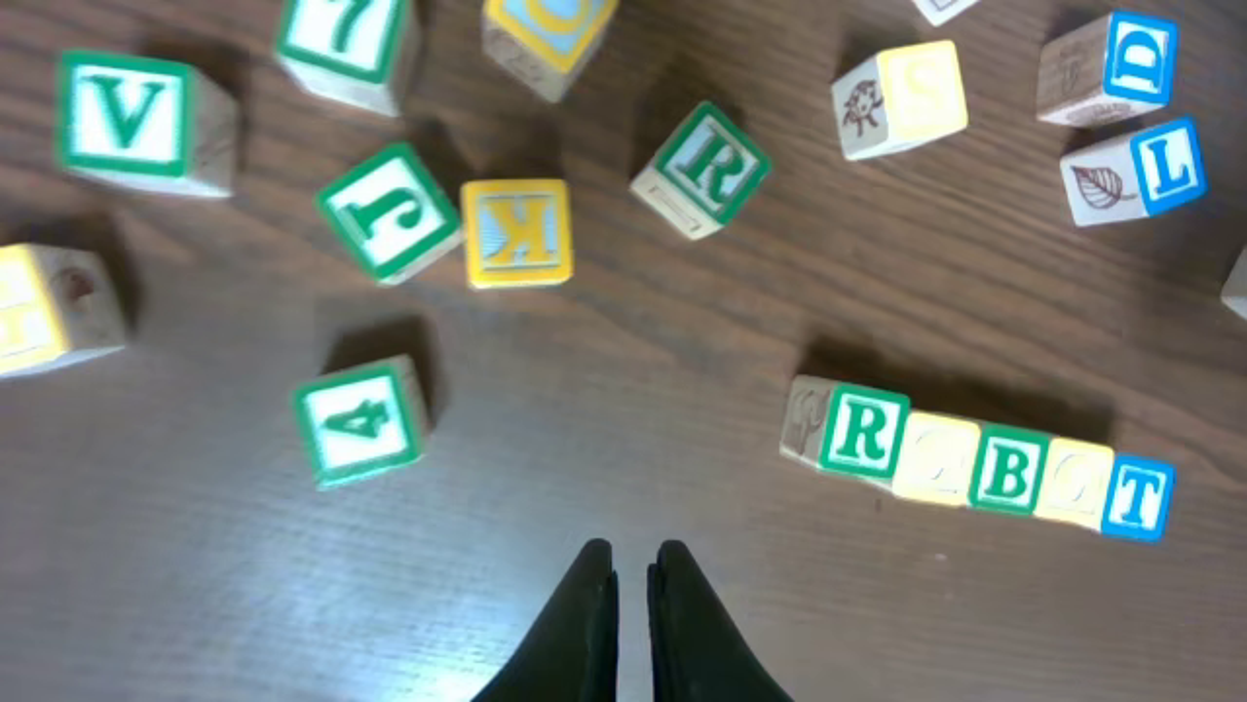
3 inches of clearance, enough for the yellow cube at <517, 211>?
Yes.
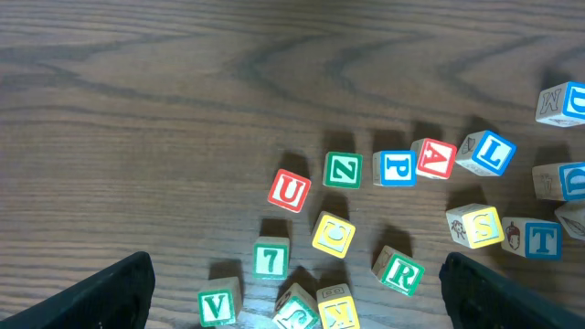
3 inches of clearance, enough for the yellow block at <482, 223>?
Yes.
